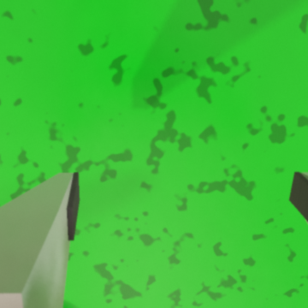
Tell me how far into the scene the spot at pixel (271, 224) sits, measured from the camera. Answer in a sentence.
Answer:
Relative to the camera, the spot at pixel (271, 224) sits at a depth of 15.5 cm.
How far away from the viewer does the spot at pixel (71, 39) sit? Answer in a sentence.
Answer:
Seen from the camera, the spot at pixel (71, 39) lies at a depth of 11.7 cm.
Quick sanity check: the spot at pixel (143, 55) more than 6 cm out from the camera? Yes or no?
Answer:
yes
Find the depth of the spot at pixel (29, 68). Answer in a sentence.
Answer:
The z-distance from the camera to the spot at pixel (29, 68) is 11.8 cm.
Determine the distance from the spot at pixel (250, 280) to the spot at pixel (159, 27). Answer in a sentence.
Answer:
Going straight from the spot at pixel (250, 280) to the spot at pixel (159, 27) covers 10.9 cm.
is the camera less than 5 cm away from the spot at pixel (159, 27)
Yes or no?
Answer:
no
